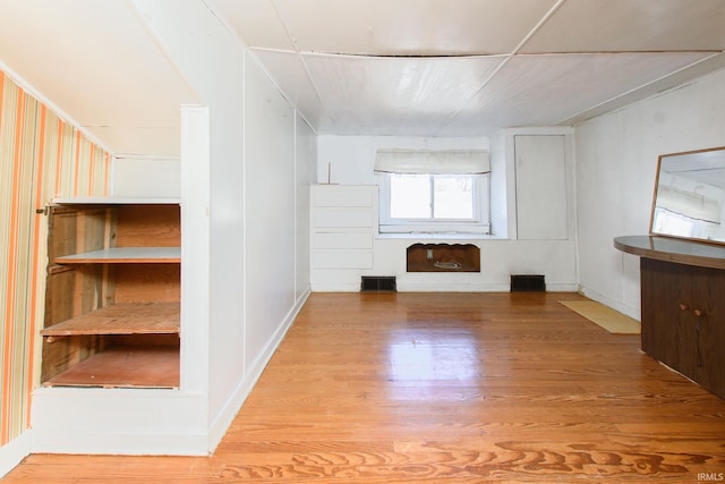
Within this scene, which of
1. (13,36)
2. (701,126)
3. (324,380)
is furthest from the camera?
(701,126)

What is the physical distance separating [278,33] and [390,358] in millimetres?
2104

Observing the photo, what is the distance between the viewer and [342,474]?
1.27 m

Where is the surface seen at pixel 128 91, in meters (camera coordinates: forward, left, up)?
(1.29, 0.94, 0.60)

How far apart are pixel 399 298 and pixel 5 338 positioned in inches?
124

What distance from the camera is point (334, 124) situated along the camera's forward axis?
150 inches

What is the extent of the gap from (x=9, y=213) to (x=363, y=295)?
3131 mm

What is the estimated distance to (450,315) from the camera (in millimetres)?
3195

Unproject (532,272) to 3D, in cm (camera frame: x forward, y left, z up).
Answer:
(406, -214, -38)

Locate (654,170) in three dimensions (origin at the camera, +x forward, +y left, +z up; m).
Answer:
(2.76, -2.49, 0.61)

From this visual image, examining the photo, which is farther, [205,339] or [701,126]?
[701,126]

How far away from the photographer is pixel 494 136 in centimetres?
441

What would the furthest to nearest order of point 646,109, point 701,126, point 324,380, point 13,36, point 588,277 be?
point 588,277, point 646,109, point 701,126, point 324,380, point 13,36

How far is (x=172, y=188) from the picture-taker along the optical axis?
69.1 inches

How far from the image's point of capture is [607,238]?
3381mm

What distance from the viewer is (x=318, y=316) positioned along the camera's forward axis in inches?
123

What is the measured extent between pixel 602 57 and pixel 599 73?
0.30m

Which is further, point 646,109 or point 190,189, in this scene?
point 646,109

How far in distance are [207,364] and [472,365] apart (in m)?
1.63

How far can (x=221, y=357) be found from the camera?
1485mm

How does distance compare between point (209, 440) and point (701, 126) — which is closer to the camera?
point (209, 440)

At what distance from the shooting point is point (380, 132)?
4246 mm

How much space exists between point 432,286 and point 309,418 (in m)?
2.78
